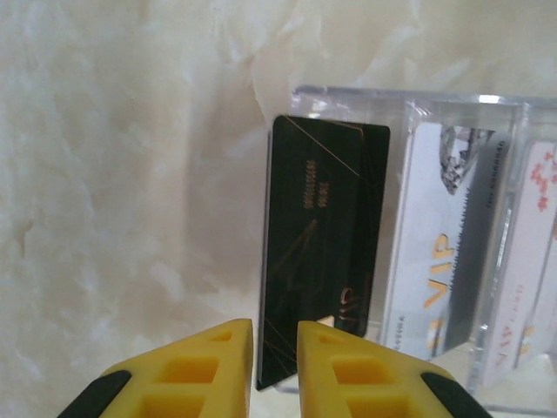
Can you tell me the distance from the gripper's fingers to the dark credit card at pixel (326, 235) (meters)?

I estimate 0.034 meters.

